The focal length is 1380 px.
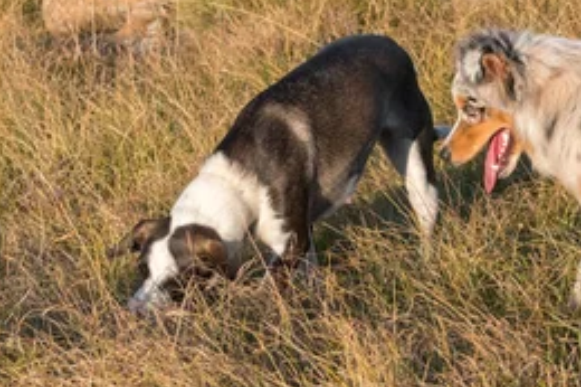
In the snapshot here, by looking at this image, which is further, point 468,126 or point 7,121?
point 7,121

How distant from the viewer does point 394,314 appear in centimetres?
473

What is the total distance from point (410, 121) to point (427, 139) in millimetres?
112

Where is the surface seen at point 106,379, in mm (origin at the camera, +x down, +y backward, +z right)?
(575, -4276, -572)

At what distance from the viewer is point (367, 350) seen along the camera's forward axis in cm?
440

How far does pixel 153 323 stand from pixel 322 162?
1335 millimetres

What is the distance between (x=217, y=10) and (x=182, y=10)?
0.92ft

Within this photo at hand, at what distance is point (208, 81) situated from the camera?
734 centimetres

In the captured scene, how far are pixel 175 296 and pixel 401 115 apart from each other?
1579 millimetres

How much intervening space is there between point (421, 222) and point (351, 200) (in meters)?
0.71

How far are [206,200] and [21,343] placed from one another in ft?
3.61

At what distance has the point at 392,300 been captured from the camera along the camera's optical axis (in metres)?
5.03

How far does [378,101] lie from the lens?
19.7ft

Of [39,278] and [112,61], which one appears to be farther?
[112,61]

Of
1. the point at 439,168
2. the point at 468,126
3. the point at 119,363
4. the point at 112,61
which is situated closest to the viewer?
the point at 119,363

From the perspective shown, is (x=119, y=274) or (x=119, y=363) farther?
(x=119, y=274)

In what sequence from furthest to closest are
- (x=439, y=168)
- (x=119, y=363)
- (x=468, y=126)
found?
(x=439, y=168)
(x=468, y=126)
(x=119, y=363)

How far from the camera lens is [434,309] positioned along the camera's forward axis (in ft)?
15.8

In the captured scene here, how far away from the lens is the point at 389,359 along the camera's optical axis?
426 centimetres

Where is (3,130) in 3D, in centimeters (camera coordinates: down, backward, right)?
(-32, -697, -145)

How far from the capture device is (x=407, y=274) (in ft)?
16.8

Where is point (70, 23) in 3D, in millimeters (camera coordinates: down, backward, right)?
(-1097, -8933, -1422)

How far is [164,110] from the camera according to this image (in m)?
6.99
